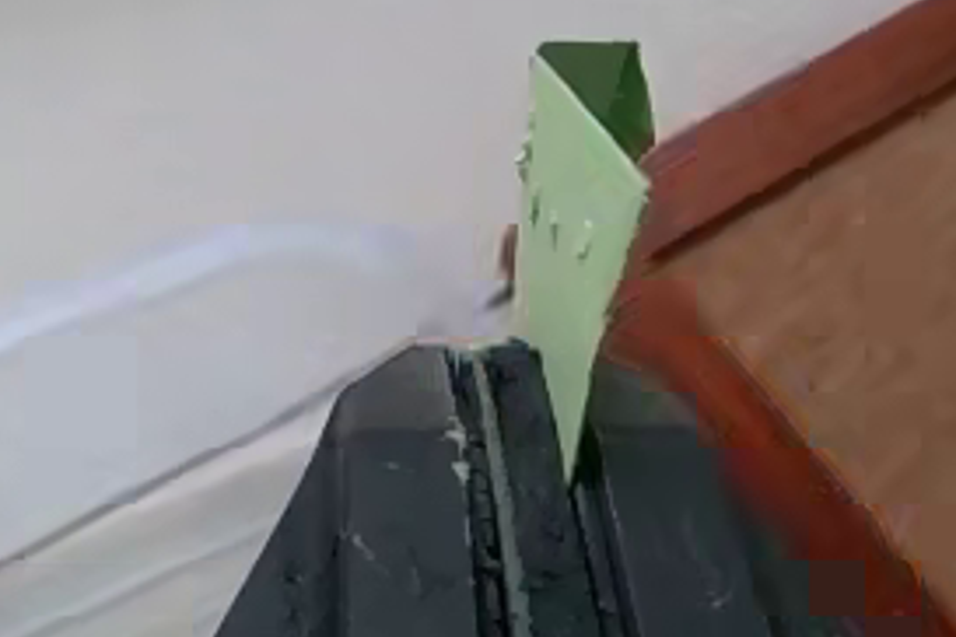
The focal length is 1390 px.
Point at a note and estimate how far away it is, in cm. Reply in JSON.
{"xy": [572, 229], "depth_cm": 7.7}
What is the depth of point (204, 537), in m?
0.203
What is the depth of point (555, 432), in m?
0.079
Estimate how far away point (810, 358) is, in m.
0.233
